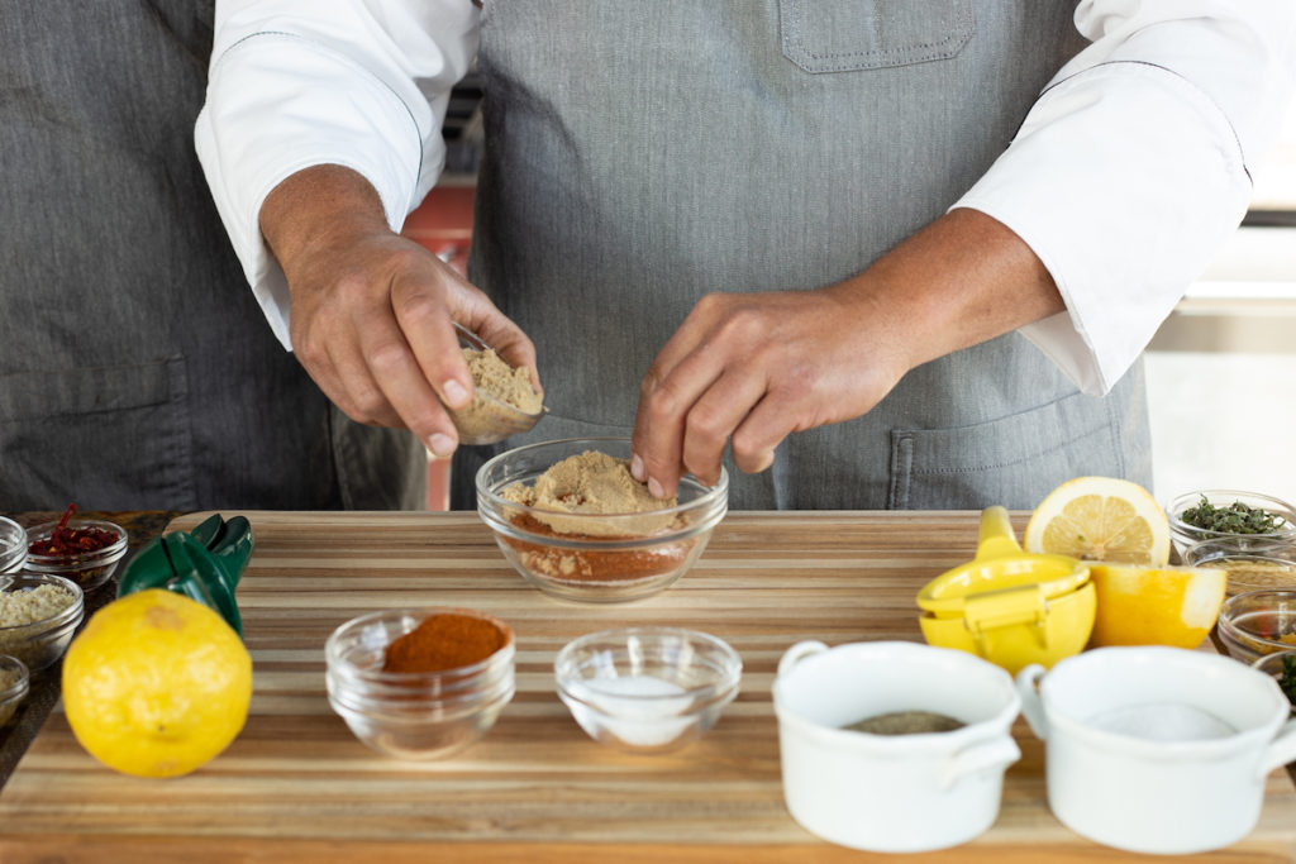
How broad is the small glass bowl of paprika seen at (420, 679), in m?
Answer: 0.070 m
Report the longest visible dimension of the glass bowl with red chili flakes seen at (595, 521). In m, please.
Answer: 0.105 m
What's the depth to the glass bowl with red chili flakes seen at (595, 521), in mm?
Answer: 840 mm
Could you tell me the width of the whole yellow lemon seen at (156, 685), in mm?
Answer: 70 mm
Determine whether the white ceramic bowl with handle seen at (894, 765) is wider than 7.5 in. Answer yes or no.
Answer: No
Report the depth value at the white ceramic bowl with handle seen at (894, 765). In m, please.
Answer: 0.648 m
